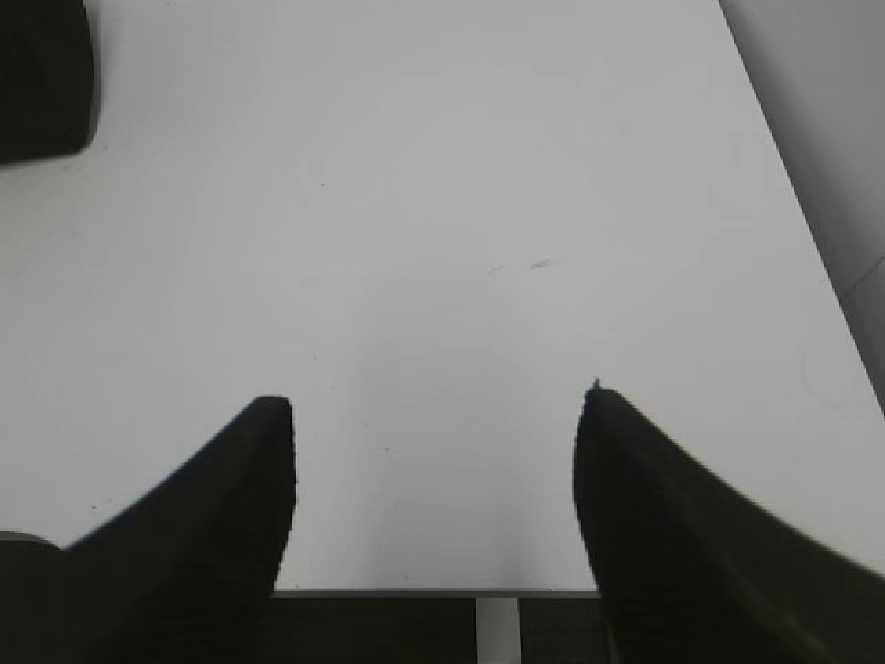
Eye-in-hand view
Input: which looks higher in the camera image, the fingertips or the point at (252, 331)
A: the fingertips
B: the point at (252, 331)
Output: B: the point at (252, 331)
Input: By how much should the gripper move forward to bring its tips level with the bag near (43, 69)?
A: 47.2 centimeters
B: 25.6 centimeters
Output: B: 25.6 centimeters
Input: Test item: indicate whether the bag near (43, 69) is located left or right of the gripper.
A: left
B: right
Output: A: left
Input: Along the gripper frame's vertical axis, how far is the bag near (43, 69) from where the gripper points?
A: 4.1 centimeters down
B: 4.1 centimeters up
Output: B: 4.1 centimeters up
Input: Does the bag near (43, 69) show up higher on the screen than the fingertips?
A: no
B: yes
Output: B: yes
